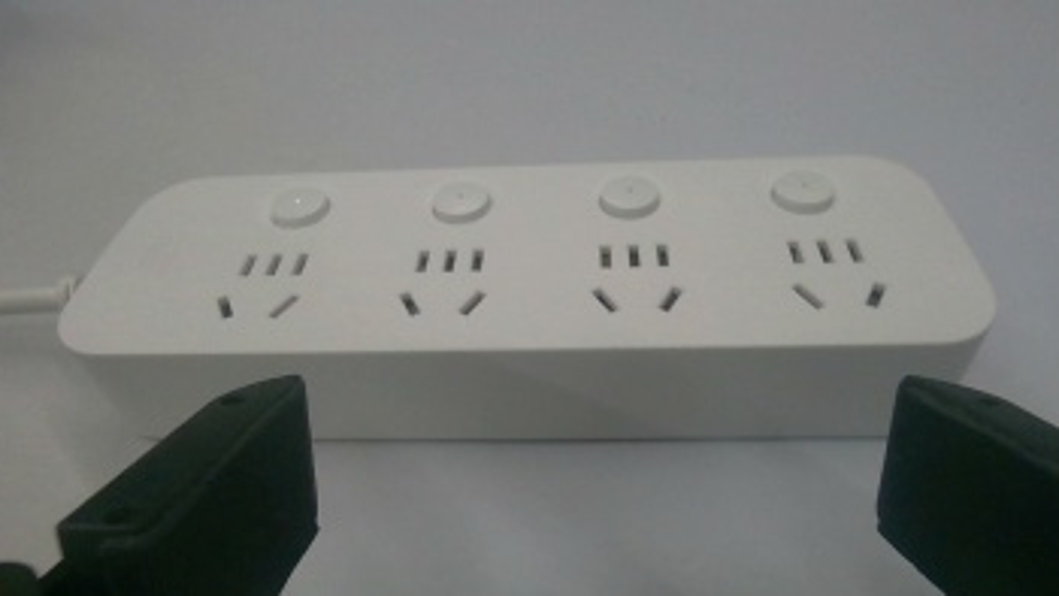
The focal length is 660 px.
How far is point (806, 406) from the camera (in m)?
0.139
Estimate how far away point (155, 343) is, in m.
0.139
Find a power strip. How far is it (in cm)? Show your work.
Pixel: (664, 298)
Edge pixels: (64, 311), (990, 293)
Size in pixels = √((990 - 64)² + (311 - 293)²) = 926 px
Real size ≈ 19.9 cm
Distance = focal length · real size / size in pixels = 660 · 19.9 / 926 = 14.2 cm
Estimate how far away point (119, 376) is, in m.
0.143
